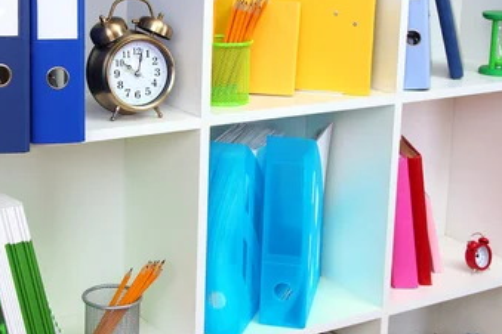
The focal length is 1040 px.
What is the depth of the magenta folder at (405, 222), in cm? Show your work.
Edges: (405, 156), (405, 289)
Real size ~ 25.2 cm
Size in the image = 289 - 156 = 133 px
Depth = focal length * real size / size in the image = 1040 * 25.2 / 133 = 197.1 cm
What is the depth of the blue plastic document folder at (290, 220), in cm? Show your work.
Edges: (294, 136), (290, 328)
Real size ~ 32.7 cm
Size in the image = sqrt((294 - 290)**2 + (328 - 136)**2) = 192 px
Depth = focal length * real size / size in the image = 1040 * 32.7 / 192 = 177.1 cm
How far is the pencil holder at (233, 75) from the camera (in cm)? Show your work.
Edges: (222, 36), (219, 107)
Real size ~ 11.4 cm
Size in the image = sqrt((222 - 219)**2 + (107 - 36)**2) = 71 px
Depth = focal length * real size / size in the image = 1040 * 11.4 / 71 = 167.0 cm
